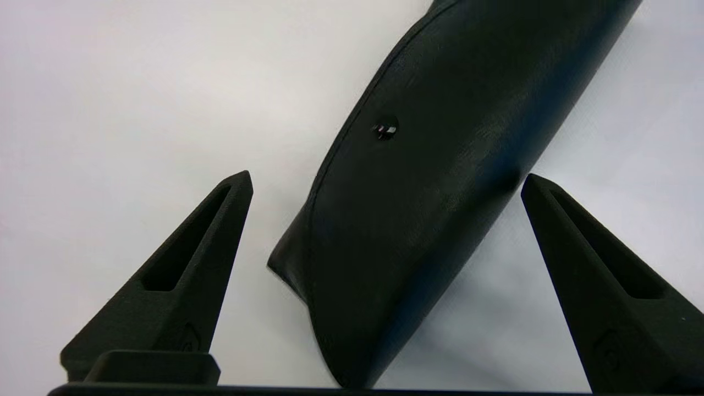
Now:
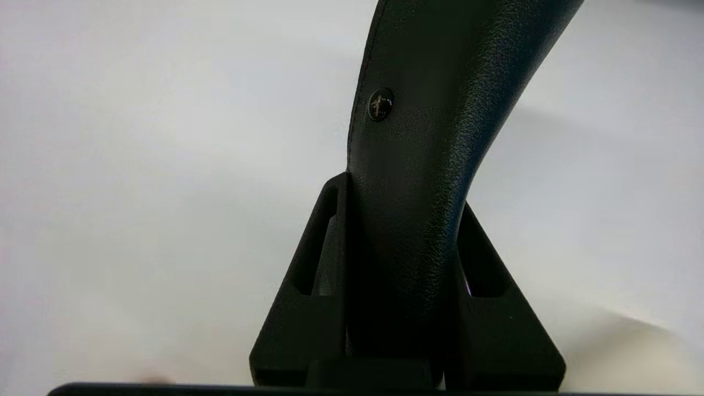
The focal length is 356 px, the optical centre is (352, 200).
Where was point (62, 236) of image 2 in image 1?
[52, 232]
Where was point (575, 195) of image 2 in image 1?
out of view
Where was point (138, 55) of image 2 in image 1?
out of view
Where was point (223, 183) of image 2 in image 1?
[255, 164]
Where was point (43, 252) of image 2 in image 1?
[30, 253]
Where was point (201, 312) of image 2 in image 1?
[228, 345]
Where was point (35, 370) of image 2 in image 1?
out of view
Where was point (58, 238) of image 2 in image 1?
[47, 235]
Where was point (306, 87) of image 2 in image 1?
[372, 24]
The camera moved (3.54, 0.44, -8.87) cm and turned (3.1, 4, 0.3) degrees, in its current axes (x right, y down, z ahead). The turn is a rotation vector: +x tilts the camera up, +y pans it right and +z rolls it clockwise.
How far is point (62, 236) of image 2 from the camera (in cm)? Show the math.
Same point in image 1: (52, 232)
Lens distortion: small
Without the rotation = (52, 232) rotated by (-3.1, -4, -0.3) degrees = (5, 256)
Disparity in x = 5 - 62 = -57 px
Pixels from centre = 5 - 352 = -347 px
Depth = (focal length × move right - pixels from centre × move ahead) / disparity = (356 × 3.54 - (-347) × (-8.87)) / (-57) = (1260.24 - 3077.89) / (-57) = -1817.65 / (-57) = 31.9 cm
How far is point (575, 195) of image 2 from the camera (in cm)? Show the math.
Same point in image 1: out of view, so can't triangulate
Estimated depth ≈ 24.0 cm
